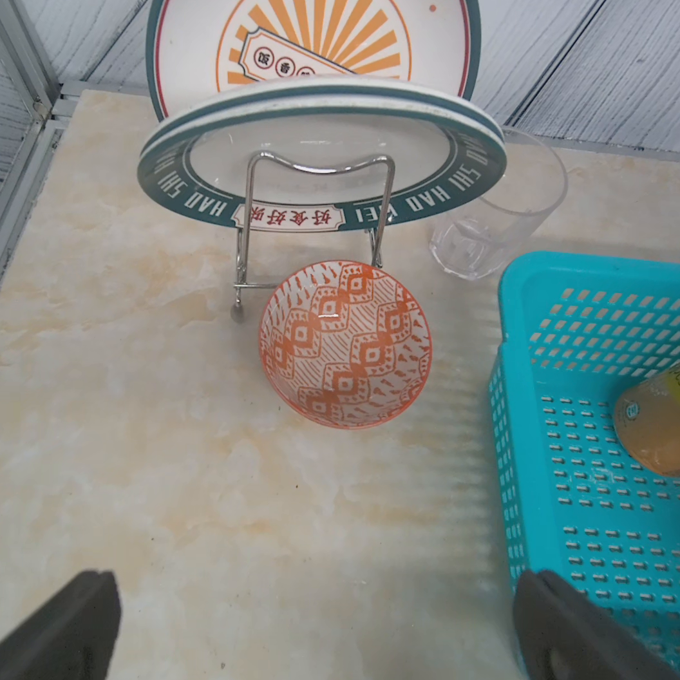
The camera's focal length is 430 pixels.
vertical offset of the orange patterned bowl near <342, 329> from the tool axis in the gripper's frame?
down: 5.8 centimeters
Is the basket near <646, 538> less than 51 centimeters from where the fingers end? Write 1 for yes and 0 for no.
1
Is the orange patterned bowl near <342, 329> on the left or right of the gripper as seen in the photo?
right
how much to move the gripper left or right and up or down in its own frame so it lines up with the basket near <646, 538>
right: 23.7 centimeters, down: 16.3 centimeters
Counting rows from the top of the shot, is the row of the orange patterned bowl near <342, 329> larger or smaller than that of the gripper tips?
smaller
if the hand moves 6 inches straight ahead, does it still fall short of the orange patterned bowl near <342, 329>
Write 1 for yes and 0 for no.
1
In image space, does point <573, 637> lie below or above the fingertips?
below
